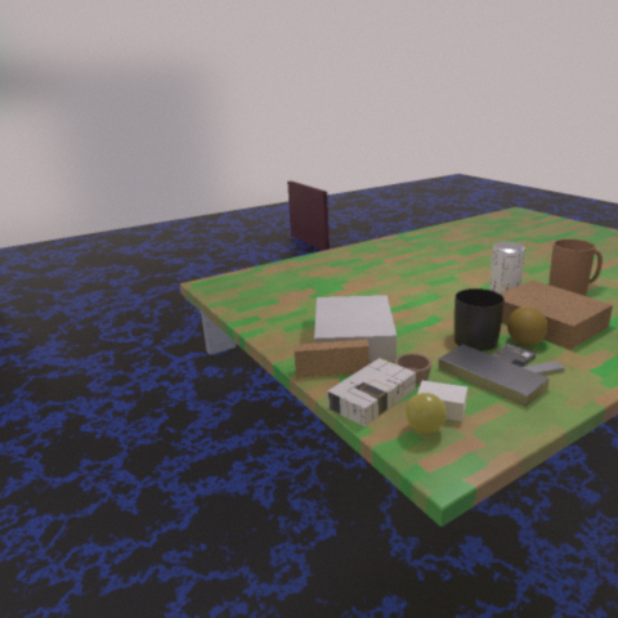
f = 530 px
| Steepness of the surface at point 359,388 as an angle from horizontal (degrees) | 0 |
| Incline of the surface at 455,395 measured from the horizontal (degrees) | 2 |
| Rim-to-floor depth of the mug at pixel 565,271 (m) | 0.111 |
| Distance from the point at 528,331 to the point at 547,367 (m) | 0.079 |
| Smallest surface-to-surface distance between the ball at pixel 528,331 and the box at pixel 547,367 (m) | 0.056 |
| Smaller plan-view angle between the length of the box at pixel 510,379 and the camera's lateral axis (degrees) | 50 |
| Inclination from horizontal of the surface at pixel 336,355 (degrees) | 90 |
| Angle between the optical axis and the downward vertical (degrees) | 66 |
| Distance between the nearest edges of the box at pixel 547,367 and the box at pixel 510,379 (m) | 0.008 |
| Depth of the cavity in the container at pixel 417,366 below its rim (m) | 0.022 |
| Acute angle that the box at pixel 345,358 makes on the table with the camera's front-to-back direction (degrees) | 88 |
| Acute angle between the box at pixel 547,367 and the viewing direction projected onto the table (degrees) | 80 |
